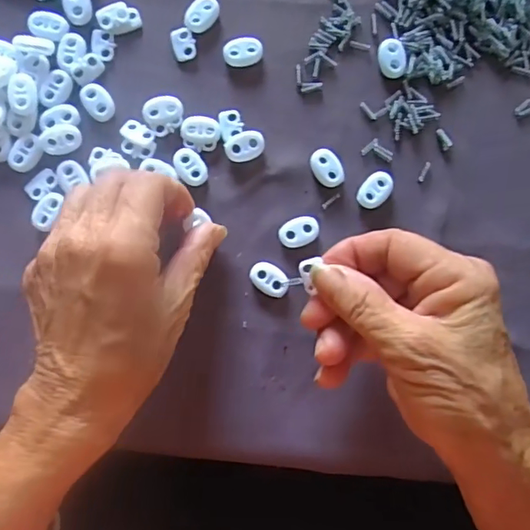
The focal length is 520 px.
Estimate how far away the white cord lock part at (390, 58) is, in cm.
30.2
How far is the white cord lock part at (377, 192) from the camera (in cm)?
29.7
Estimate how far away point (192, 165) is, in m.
0.29
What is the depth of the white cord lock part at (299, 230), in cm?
29.3
